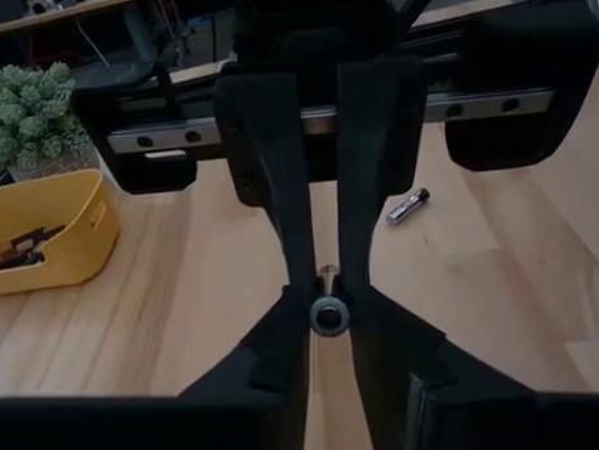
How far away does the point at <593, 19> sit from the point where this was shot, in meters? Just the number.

0.139

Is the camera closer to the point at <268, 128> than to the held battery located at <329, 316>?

no

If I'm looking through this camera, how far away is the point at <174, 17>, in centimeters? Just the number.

323.8

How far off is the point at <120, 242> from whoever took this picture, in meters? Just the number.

0.398

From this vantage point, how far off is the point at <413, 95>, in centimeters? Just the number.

13.9

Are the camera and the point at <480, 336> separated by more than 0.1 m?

yes

